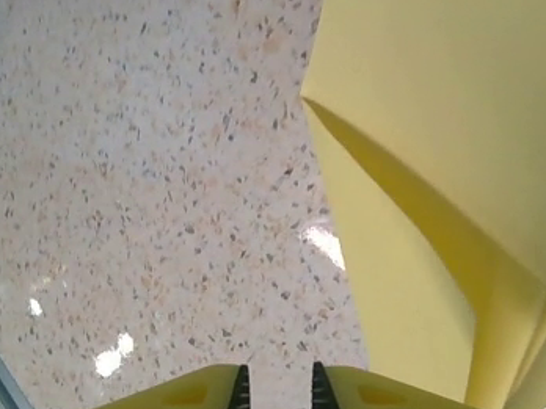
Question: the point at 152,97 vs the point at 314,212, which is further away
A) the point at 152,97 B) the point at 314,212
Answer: A

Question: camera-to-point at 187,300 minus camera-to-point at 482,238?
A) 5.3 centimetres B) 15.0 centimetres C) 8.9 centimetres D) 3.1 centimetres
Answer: C

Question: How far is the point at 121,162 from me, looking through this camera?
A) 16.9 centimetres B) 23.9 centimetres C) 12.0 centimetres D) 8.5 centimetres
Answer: B

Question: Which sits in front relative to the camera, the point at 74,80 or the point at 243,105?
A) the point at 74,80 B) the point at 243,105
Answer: B

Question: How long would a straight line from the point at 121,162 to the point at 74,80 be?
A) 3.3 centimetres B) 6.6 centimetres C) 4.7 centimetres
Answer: C

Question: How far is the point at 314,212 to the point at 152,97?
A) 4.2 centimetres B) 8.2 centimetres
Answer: B

